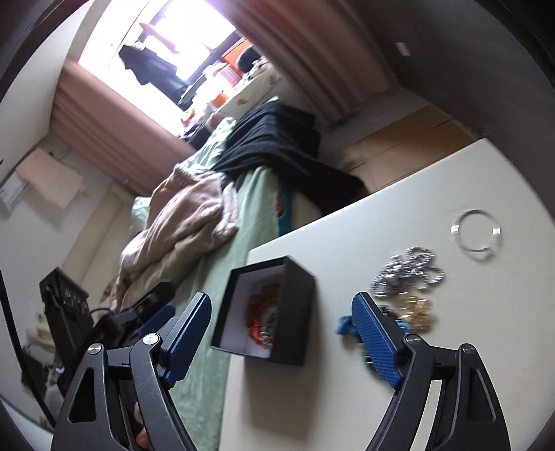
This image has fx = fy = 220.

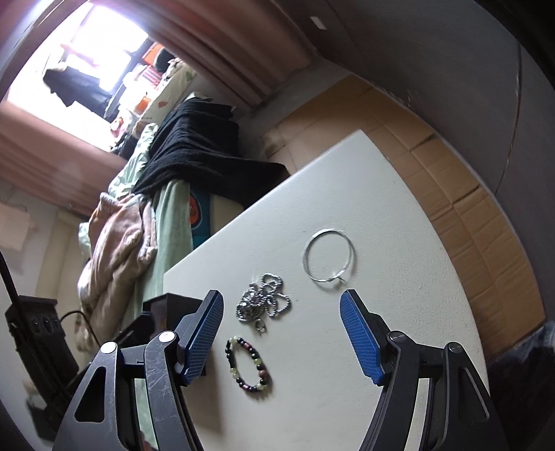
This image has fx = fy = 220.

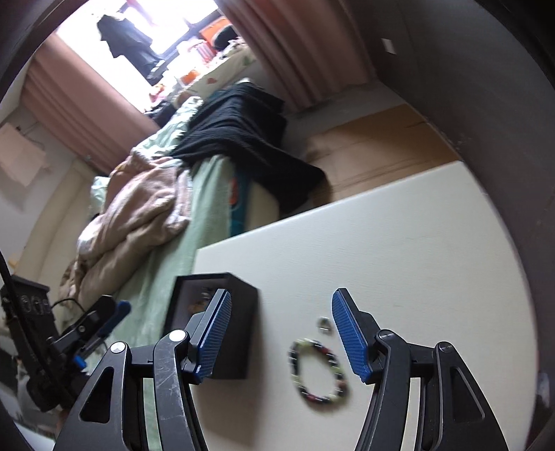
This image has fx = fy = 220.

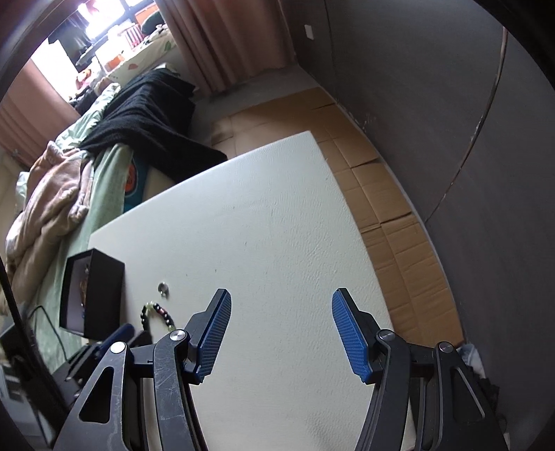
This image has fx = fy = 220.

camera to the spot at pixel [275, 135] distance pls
The depth is 932 millimeters.

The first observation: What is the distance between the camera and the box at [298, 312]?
The camera is 213 millimeters from the box at [298, 312].

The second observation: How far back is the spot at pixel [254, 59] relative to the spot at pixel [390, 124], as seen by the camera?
That's about 387 millimeters.

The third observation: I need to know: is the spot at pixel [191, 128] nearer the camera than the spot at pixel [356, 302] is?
Nope

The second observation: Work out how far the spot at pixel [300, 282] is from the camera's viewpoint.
I'd estimate 202 millimeters.

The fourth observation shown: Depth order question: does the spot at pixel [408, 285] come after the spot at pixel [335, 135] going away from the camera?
Nope

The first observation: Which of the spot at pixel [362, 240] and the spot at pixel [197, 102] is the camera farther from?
The spot at pixel [197, 102] is more distant.

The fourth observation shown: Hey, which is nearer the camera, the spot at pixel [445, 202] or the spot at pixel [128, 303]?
The spot at pixel [128, 303] is in front.

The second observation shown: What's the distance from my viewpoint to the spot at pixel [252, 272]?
It's roughly 246 millimeters from the lens.

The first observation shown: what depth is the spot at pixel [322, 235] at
I'd estimate 294 millimeters.

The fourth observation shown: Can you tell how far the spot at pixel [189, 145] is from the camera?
Roughly 736 millimeters from the viewpoint.

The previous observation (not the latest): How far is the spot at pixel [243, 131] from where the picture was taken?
About 692 millimeters.

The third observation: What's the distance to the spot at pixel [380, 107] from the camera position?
1016 millimeters, roughly.

